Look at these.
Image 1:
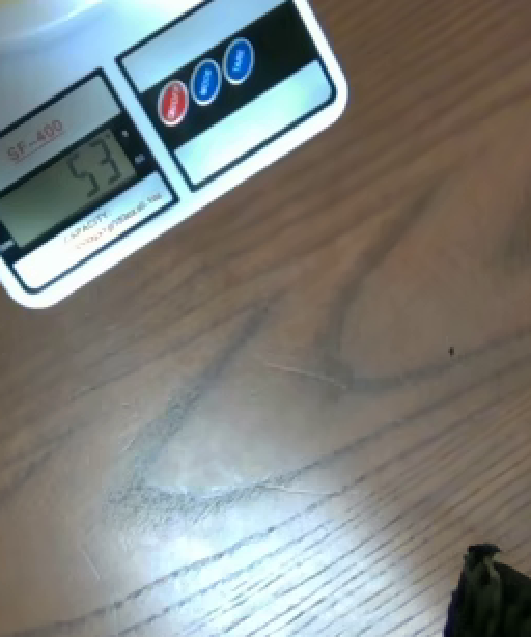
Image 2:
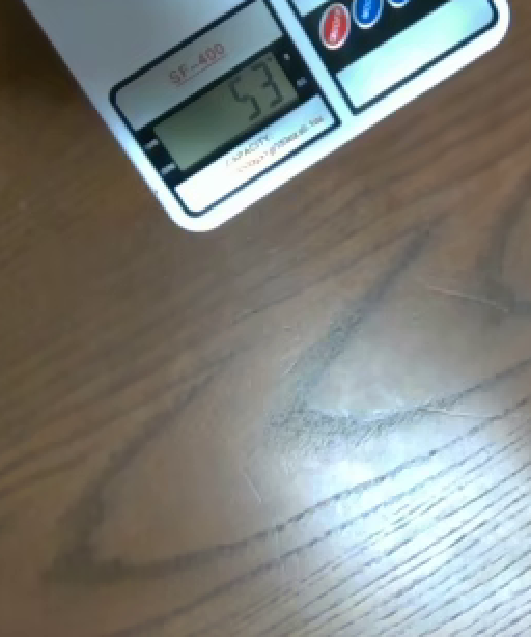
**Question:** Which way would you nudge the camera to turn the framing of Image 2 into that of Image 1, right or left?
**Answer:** right

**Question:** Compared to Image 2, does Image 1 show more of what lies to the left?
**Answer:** no

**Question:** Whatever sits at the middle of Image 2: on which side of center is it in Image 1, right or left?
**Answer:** left

